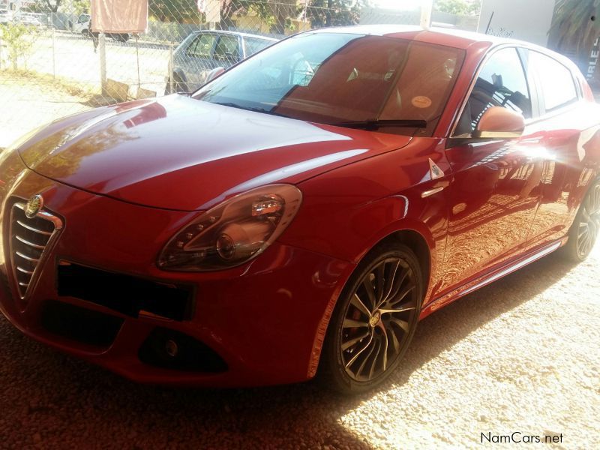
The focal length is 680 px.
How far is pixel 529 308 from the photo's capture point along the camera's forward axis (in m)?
4.18

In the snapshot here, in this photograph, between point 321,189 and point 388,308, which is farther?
point 388,308

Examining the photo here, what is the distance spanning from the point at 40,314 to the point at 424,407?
62.8 inches

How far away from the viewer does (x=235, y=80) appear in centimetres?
384

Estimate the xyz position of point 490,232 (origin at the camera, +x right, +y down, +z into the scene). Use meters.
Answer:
(0.96, 0.04, 3.45)

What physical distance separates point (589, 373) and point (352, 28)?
7.51 feet

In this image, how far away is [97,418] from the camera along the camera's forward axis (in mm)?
2490

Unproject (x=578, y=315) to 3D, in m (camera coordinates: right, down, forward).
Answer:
(1.71, 0.55, 4.17)

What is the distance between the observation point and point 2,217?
8.50ft

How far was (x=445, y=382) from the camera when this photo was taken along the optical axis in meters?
3.13

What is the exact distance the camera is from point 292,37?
13.8ft

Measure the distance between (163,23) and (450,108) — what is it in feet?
40.1

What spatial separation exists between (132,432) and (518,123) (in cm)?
221

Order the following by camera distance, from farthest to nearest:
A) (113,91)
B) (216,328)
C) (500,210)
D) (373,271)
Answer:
(113,91)
(500,210)
(373,271)
(216,328)

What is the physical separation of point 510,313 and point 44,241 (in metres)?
2.78

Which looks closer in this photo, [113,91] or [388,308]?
[388,308]

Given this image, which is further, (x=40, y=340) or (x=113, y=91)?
(x=113, y=91)

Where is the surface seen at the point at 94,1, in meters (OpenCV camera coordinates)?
(-2.60, -2.81, 8.57)

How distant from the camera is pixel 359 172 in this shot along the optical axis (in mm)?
2607

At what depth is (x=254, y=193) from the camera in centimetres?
235

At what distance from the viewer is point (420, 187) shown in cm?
282

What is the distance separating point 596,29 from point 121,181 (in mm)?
30310

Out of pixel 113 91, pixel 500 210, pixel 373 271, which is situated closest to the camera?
pixel 373 271
